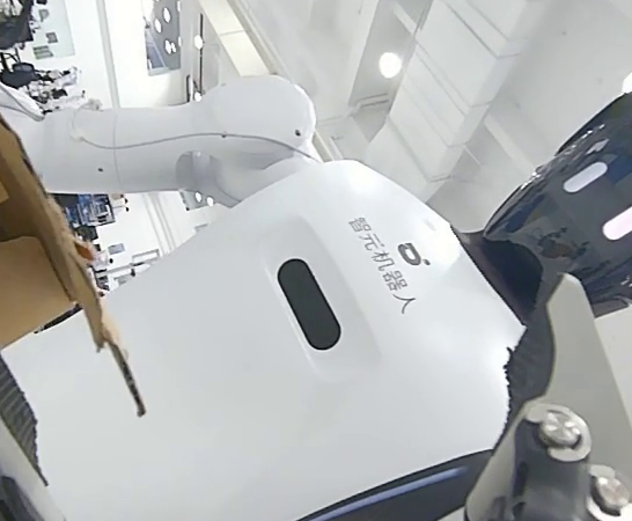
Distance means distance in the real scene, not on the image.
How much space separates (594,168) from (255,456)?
37.2cm

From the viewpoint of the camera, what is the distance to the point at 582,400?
0.311ft

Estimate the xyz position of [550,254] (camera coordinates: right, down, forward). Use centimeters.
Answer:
(20.7, -0.6, 51.2)

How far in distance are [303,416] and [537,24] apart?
5250 mm

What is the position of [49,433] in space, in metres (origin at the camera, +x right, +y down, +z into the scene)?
(-0.174, 0.114, 0.346)

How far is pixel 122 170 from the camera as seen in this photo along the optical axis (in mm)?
584

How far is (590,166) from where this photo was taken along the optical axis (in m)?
0.497

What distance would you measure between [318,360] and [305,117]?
0.889 feet

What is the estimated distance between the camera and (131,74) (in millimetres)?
7268

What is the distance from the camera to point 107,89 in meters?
7.228

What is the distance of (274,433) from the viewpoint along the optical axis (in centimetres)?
34.8

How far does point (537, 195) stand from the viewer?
52.1 centimetres

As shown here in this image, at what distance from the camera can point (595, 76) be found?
4.449 m

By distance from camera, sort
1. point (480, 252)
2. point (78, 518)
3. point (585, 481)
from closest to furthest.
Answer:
point (585, 481) < point (78, 518) < point (480, 252)

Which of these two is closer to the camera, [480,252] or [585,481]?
[585,481]

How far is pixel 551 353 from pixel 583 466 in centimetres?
2.3

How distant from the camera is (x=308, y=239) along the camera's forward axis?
0.391m

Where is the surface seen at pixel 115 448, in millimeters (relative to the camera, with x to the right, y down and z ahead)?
(-129, 122, 346)

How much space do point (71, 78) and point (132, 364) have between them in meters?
7.669

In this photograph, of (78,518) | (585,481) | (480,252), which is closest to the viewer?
(585,481)

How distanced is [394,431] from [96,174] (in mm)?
423

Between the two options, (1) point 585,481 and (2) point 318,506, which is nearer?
(1) point 585,481

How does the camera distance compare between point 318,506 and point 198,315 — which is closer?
point 318,506
